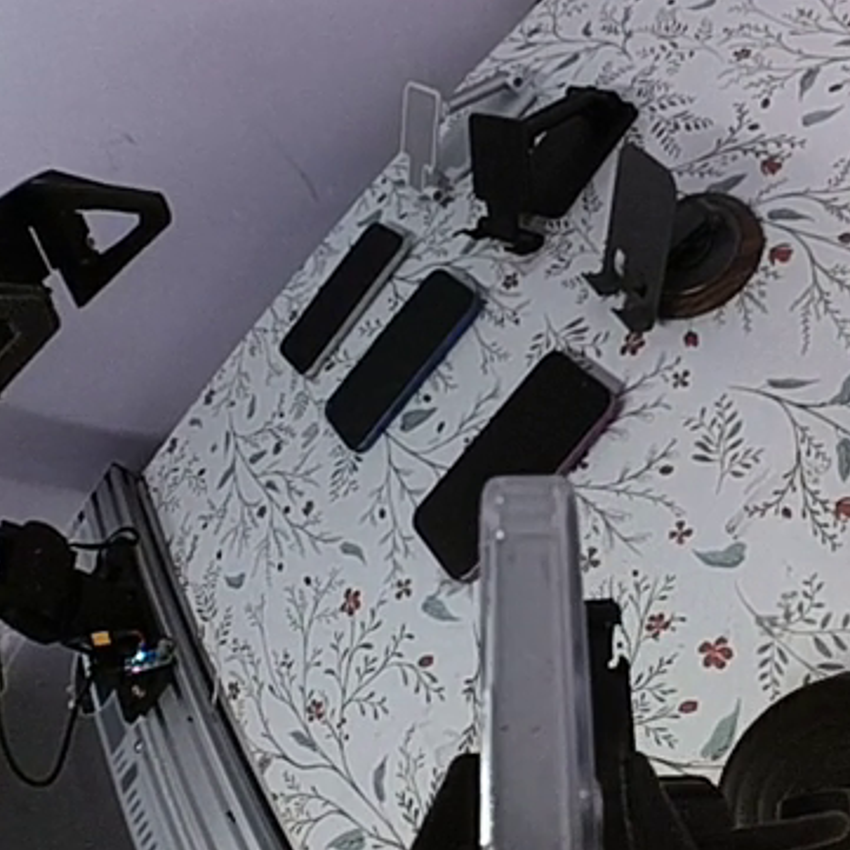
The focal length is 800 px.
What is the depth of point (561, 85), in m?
0.672
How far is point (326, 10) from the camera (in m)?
0.726
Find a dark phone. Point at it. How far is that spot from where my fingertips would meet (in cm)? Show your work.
Where the fingertips would meet: at (550, 785), depth ≈ 9.3 cm
Dark phone: at (366, 267), depth ≈ 67.9 cm
Ahead = object depth - fingertip depth = 67.9 - 9.3 = 58.6 cm
Right of the fingertips ≈ -15.1 cm
Down from the fingertips ≈ -14.5 cm
Straight-line distance = √(ahead² + right² + down²) = √(58.6² + (-15.1)² + (-14.5)²) = 62.2 cm
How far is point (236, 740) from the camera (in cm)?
50.6
